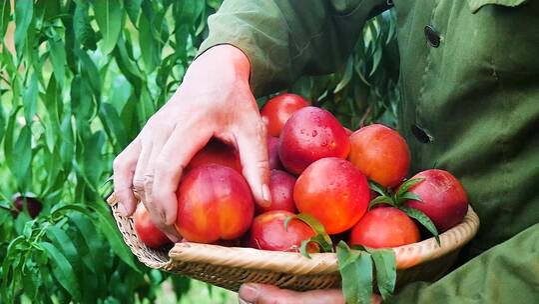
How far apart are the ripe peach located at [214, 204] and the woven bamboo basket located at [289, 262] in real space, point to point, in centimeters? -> 10.6 cm
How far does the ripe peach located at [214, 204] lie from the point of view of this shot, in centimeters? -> 131.4 cm
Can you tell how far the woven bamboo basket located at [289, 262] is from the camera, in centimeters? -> 125.4 cm
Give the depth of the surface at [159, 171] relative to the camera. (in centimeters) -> 131.0 cm
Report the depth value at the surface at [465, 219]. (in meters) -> 1.392 m
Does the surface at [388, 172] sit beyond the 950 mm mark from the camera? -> yes
